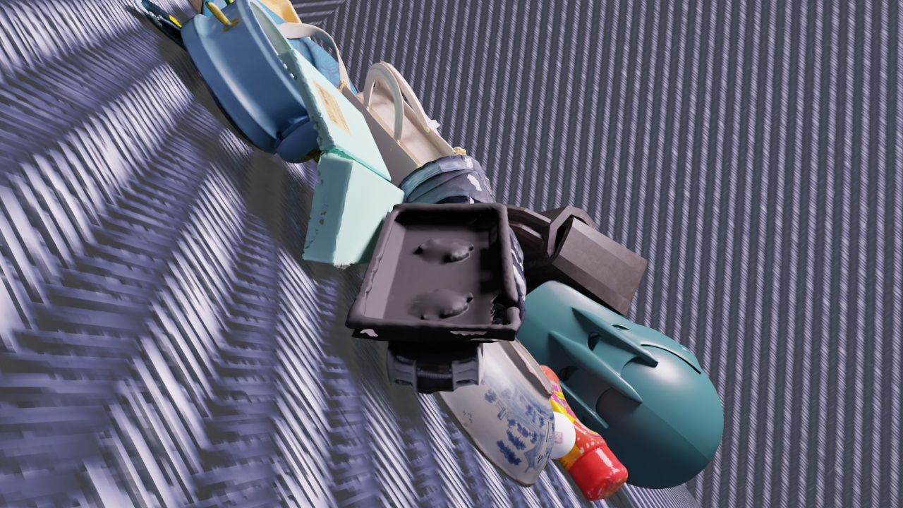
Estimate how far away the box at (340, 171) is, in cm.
47.1
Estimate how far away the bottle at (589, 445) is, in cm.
63.7
